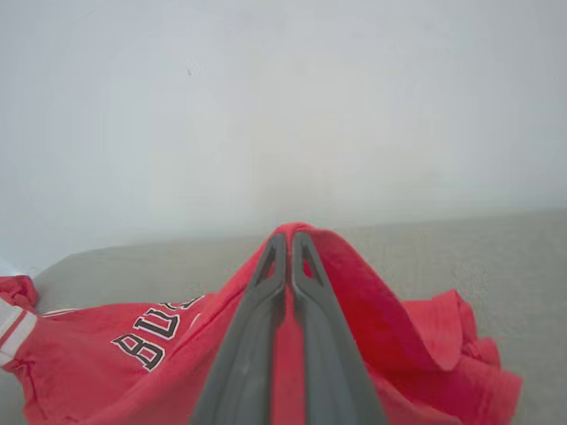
From the lens, the spot at x=23, y=218 is about 32.6 inches away.
The spot at x=274, y=118 appears at a camera distance of 20.2 inches.
The spot at x=383, y=229 appears at a camera distance of 14.4 inches.
The spot at x=440, y=72 is at a depth of 16.4 inches.
The nearer to the camera, of the spot at x=399, y=147 and the spot at x=69, y=180, is the spot at x=399, y=147.
The spot at x=564, y=60 sits 14.5 inches from the camera.
In the real scene, the spot at x=69, y=180 and the spot at x=23, y=218 are separated by 10.5 inches, point to point.
